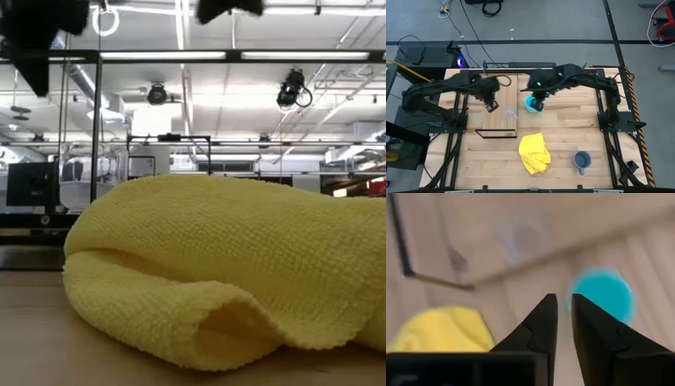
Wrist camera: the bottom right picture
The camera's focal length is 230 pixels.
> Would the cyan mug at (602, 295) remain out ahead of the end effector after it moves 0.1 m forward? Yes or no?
Yes
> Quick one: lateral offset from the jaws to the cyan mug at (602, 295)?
0.068 m right
